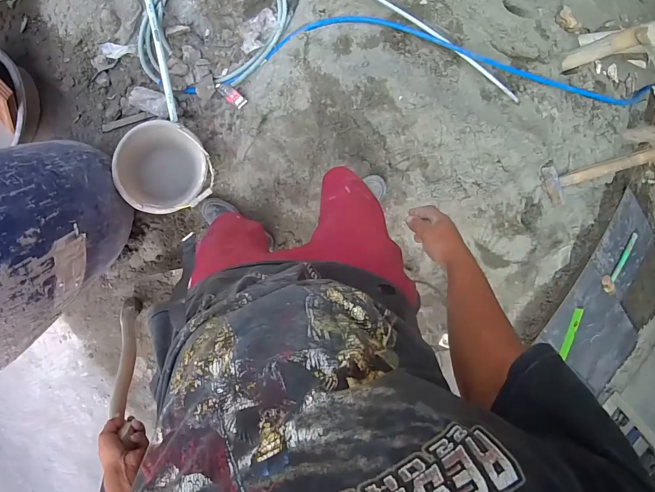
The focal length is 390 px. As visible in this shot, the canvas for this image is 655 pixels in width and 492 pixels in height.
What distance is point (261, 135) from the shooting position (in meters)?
1.206

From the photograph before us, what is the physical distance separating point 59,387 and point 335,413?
1926mm

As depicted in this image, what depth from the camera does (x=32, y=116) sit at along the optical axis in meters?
1.006

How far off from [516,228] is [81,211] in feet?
4.332

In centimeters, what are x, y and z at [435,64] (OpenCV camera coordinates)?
(39.3, -61.5, 117.7)

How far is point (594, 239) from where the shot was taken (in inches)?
55.03

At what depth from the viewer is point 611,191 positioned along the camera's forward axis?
4.493 ft

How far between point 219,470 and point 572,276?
5.528ft

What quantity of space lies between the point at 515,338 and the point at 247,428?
337 mm

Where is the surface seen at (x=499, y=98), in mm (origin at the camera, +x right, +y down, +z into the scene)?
(633, -523, 1202)

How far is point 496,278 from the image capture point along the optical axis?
136.3 cm

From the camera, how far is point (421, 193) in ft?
4.239

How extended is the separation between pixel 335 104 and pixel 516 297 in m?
1.014

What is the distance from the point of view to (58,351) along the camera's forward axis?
1.429m

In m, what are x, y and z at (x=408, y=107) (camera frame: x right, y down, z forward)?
(0.264, -0.429, 1.135)

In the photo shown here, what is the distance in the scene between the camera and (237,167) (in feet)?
4.063

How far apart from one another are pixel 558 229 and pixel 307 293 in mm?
1509

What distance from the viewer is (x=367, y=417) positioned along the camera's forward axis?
21.5cm
